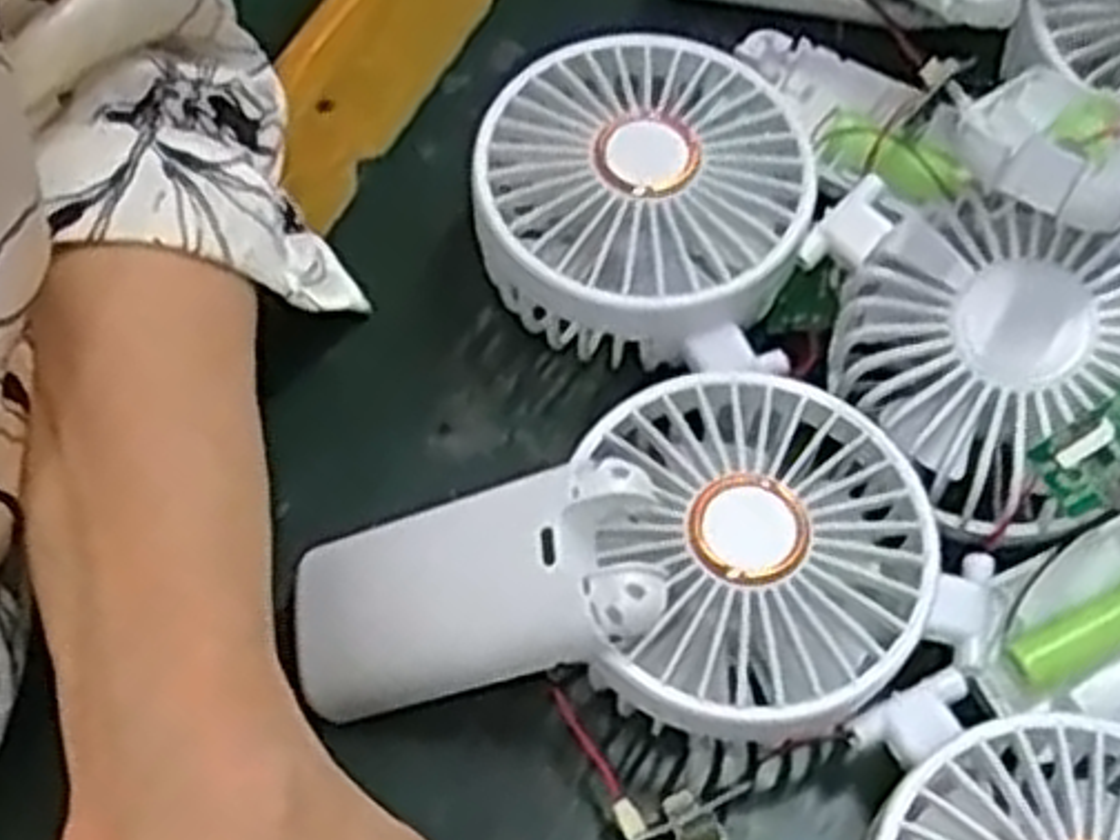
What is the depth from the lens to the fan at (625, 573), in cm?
33.4
